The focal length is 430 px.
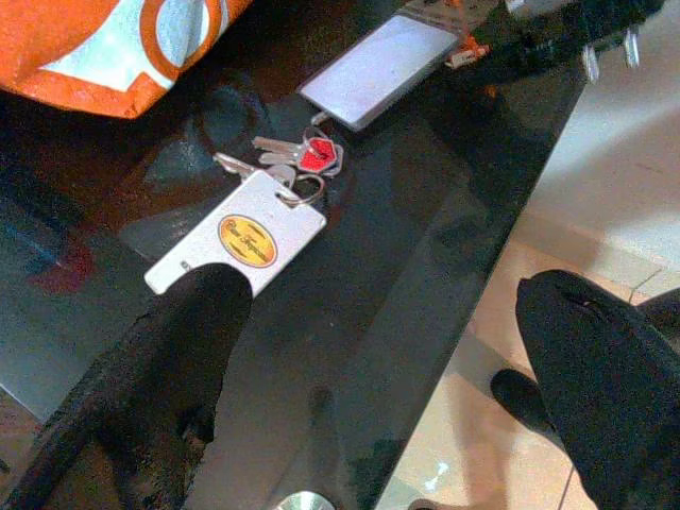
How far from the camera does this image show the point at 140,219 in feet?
0.718

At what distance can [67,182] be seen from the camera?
0.233 metres

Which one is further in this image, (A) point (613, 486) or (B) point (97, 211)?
(B) point (97, 211)

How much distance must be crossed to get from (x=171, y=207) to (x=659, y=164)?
624 millimetres

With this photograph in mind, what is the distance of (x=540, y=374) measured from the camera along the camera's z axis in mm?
91

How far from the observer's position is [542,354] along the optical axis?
90mm

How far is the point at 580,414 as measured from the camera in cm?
7.7

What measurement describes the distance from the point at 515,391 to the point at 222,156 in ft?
1.994

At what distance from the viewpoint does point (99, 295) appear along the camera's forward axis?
20.2cm

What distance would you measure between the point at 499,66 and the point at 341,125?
0.295ft

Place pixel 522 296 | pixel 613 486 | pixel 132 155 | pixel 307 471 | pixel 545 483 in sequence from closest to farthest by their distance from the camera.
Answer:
pixel 613 486 → pixel 522 296 → pixel 307 471 → pixel 132 155 → pixel 545 483

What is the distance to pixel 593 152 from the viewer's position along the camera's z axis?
601 millimetres

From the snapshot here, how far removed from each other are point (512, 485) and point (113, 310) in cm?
65.1

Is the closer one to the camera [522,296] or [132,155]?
[522,296]

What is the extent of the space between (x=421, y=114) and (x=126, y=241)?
17.1 cm

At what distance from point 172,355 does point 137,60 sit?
0.197 metres

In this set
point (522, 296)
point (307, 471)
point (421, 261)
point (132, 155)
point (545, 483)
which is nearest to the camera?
point (522, 296)

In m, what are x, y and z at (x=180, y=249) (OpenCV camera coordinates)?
(-0.074, -0.002, 0.196)

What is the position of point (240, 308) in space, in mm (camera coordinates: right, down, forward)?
(-23, 12, 98)

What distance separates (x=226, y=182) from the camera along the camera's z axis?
0.737 ft

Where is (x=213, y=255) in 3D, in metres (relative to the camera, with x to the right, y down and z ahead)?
(-0.058, 0.001, 0.192)

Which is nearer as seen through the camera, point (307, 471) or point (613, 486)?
point (613, 486)

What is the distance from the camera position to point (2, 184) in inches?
9.32
